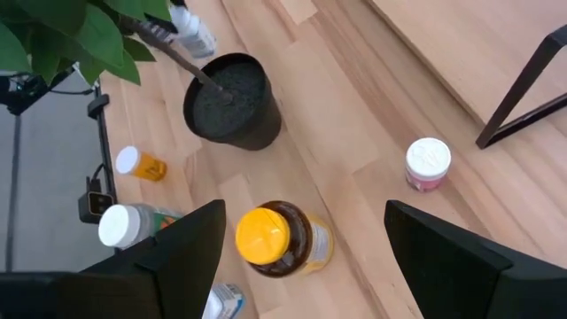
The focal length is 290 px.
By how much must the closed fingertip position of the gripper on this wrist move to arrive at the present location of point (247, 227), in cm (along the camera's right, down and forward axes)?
(-4.0, 4.0, 14.2)

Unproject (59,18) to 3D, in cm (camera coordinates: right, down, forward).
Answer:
(-8.9, -5.7, 11.5)

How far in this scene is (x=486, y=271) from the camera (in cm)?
6.1

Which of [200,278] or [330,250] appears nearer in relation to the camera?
[200,278]

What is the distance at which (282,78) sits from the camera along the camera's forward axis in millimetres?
459

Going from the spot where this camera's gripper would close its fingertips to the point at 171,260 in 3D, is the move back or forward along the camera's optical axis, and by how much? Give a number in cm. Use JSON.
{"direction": "back", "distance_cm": 4.5}

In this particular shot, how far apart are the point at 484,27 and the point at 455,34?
28 millimetres

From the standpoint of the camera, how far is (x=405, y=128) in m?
0.362

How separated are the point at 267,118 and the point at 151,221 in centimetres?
19.7

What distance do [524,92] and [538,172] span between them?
14.2 cm

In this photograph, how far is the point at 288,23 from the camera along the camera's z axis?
489mm

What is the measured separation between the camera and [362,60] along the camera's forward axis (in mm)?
413

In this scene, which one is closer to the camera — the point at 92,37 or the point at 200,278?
the point at 200,278

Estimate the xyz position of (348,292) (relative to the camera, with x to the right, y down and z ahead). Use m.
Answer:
(0.077, 0.152, 0.330)

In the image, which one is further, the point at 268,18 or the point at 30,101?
the point at 30,101

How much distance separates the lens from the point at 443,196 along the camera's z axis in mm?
324

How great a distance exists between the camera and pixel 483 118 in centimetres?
28.9

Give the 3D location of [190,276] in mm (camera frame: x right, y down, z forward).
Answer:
(-24, 30, 75)

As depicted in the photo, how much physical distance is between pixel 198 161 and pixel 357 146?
0.255 metres

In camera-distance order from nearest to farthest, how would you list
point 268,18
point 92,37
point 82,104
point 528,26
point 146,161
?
1. point 92,37
2. point 528,26
3. point 146,161
4. point 268,18
5. point 82,104

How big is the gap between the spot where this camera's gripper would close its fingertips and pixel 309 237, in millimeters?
169

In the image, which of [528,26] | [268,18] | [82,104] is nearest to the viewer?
[528,26]

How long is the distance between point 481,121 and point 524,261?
0.282m

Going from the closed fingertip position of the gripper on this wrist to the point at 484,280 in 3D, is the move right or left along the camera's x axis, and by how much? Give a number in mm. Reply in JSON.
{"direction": "right", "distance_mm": 34}

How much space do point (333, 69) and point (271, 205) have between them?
248mm

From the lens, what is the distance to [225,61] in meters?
0.390

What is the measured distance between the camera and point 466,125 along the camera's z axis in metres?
0.336
